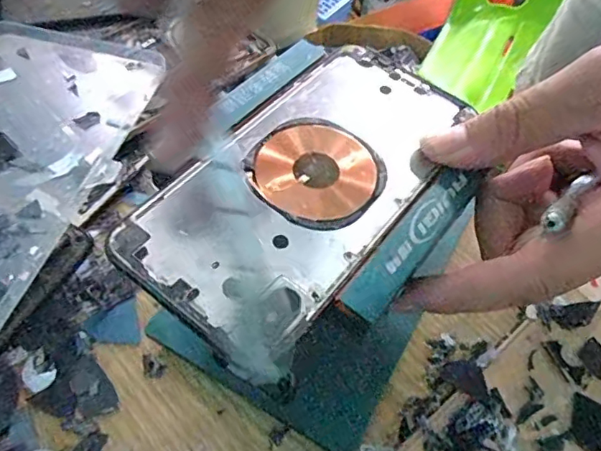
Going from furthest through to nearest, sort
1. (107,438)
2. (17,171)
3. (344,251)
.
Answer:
(17,171)
(107,438)
(344,251)

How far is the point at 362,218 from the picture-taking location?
204 mm

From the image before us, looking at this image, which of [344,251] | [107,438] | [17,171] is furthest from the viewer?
[17,171]

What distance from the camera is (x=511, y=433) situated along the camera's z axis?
22.4 centimetres

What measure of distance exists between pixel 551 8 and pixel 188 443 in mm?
946

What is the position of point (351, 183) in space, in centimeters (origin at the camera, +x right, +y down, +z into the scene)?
(2.0, -1.6, 21.3)

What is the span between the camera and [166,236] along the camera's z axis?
7.57 inches

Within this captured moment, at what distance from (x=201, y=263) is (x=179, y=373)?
0.070m

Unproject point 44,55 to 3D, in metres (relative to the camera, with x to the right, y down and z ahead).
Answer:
(-0.137, -0.091, 0.291)

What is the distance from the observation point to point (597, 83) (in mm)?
203

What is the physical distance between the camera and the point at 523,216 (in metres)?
0.223

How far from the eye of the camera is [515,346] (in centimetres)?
24.7

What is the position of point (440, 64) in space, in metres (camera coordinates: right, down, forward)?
(0.234, -0.269, 0.909)

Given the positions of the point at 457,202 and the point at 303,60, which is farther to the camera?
the point at 303,60

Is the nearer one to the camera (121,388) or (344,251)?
(344,251)

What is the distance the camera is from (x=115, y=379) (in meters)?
0.231

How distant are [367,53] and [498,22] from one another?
2.601 feet

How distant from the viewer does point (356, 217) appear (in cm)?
20.4

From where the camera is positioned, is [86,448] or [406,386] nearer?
[86,448]

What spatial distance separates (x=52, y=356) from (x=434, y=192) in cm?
17.5

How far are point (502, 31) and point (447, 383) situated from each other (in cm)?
85.6

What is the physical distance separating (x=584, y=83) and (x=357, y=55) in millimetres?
100

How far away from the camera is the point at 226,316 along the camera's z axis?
17.8 cm
